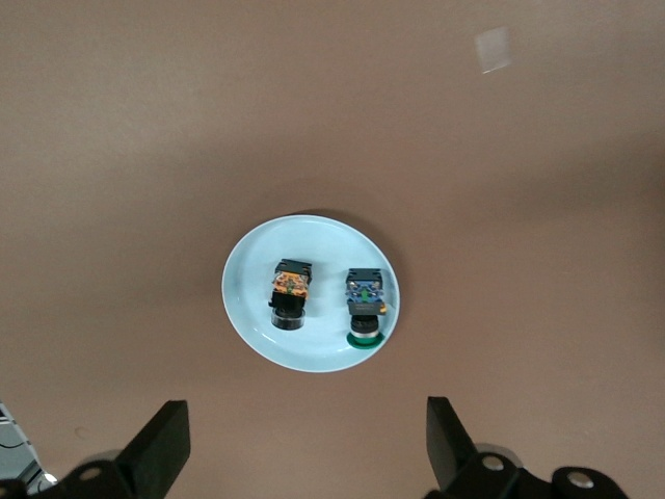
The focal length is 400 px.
the point at (473, 26) range from camera	0.317 m
viewer distance to the light blue plate	0.442 m
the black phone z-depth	Not in this picture
orange switch position in the image	(292, 292)
the point at (178, 69) → the point at (346, 344) length	0.318 m
